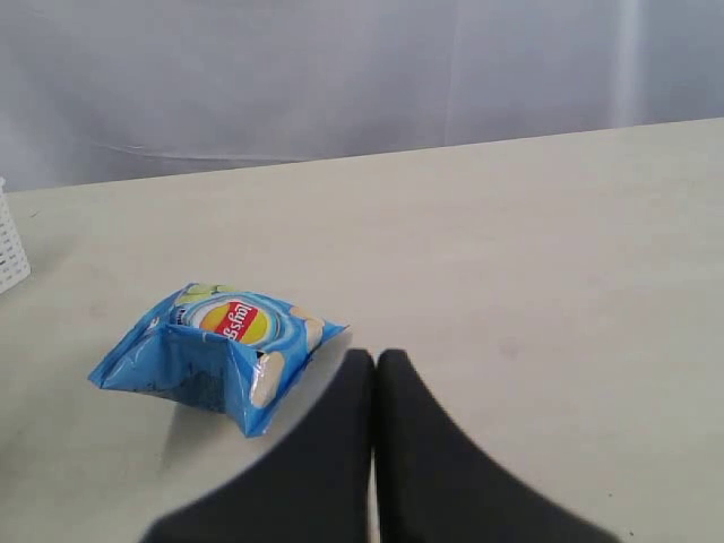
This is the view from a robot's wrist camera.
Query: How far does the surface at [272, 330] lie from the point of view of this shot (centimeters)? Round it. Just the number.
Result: 34
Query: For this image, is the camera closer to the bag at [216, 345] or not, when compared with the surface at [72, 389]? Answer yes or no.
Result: Yes
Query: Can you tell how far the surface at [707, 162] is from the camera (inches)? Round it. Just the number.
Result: 22
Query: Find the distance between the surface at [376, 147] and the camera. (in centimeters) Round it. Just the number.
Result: 81
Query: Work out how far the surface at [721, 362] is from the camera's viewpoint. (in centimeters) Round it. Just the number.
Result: 34
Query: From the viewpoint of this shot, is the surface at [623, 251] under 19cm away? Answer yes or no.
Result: No
